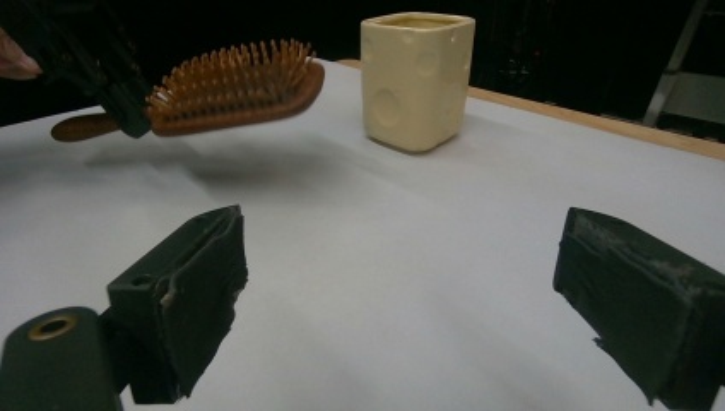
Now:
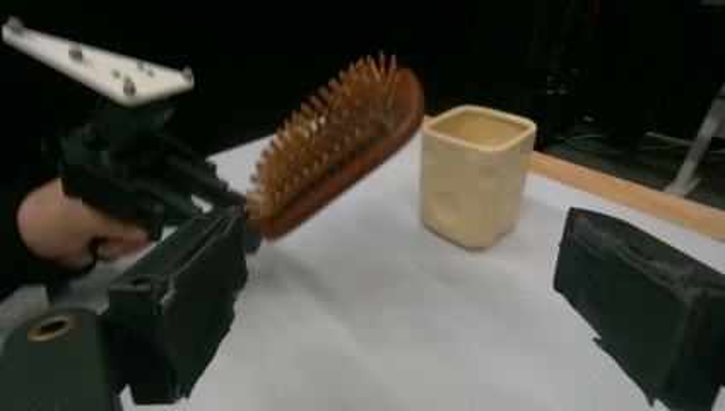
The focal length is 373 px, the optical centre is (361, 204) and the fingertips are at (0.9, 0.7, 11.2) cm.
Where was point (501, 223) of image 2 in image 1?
[443, 125]
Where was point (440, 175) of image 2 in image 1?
[379, 71]
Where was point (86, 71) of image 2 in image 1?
out of view
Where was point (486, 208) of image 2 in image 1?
[425, 98]
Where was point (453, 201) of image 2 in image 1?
[393, 97]
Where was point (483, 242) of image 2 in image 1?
[425, 145]
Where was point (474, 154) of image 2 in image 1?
[410, 38]
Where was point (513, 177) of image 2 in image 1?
[452, 70]
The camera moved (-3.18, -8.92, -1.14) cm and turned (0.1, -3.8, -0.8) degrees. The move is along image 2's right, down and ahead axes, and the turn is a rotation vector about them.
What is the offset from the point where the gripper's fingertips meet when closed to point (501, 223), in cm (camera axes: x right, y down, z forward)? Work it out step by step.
Same point in image 1: (443, 125)
Lens distortion: small
Corrected for the turn = (443, 125) rotated by (-0.1, 3.8, 0.8) degrees = (470, 126)
Disparity in y = 126 − 223 = -97 px
Pixels from centre = 126 − 204 = -78 px
Depth = (focal length × move down − pixels from centre × move ahead) / disparity = (373 × (-8.92) − (-78) × (-1.14)) / (-97) = (-3327.16 − 88.92) / (-97) = -3416.08 / (-97) = 35.2 cm
Right of the camera = (x − centre x) × depth / focal length = (501 − 361) × 35.2 / 373 = 13.2 cm
Down from the camera = (y − centre y) × depth / focal length = (223 − 204) × 35.2 / 373 = 1.8 cm
Offset = (right, down, depth) − fingertips = (13.2, 1.8, 35.2) − (0.9, 0.7, 11.2) = (12.3, 1.1, 24.0) cm
Would closing now pinch that exact spot? no
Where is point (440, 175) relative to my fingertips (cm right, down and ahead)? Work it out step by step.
Same point in image 1: (379, 71)
Lens distortion: small
Corrected for the turn = (379, 71) rotated by (-0.1, 3.8, 0.8) degrees = (406, 71)
Disparity in y = 71 − 175 = -104 px
Pixels from centre = 71 − 204 = -133 px
Depth = (focal length × move down − pixels from centre × move ahead) / disparity = (373 × (-8.92) − (-133) × (-1.14)) / (-104) = (-3327.16 − 151.62) / (-104) = -3478.78 / (-104) = 33.4 cm
Right of the camera = (x − centre x) × depth / focal length = (440 − 361) × 33.4 / 373 = 7.1 cm
Down from the camera = (y − centre y) × depth / focal length = (175 − 204) × 33.4 / 373 = -2.6 cm
Offset = (right, down, depth) − fingertips = (7.1, -2.6, 33.4) − (0.9, 0.7, 11.2) = (6.2, -3.3, 22.2) cm
Would closing now pinch that exact spot? no
